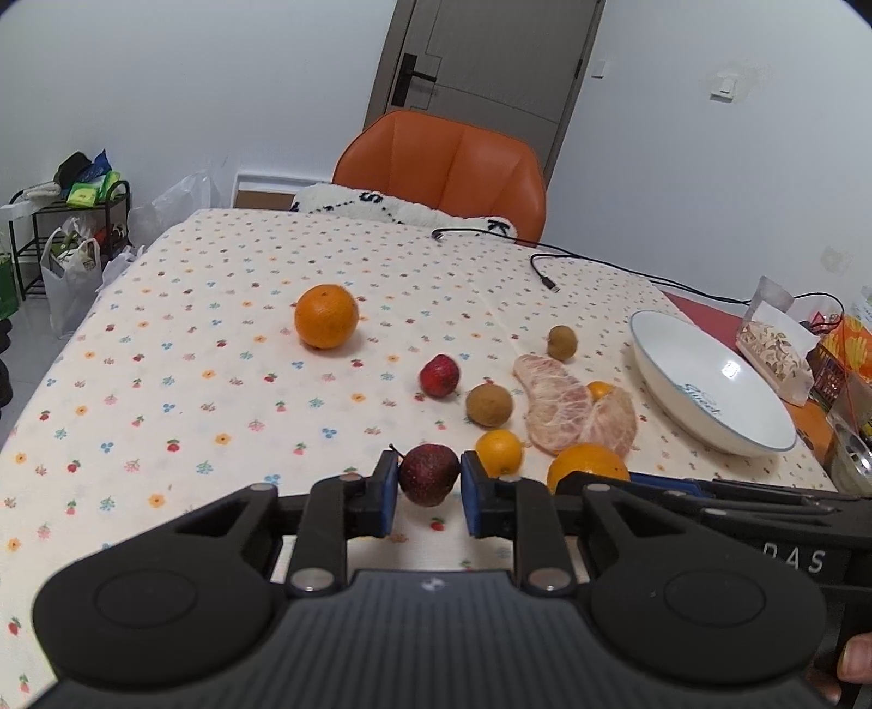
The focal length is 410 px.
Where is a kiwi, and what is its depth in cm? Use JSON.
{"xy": [489, 404], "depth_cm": 22.5}
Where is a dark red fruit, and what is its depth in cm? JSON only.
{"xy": [440, 375], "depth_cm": 23.6}
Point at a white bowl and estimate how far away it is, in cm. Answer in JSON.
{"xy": [707, 387], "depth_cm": 35.0}
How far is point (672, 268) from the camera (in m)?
1.088
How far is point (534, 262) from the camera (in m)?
0.534
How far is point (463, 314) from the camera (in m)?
0.345
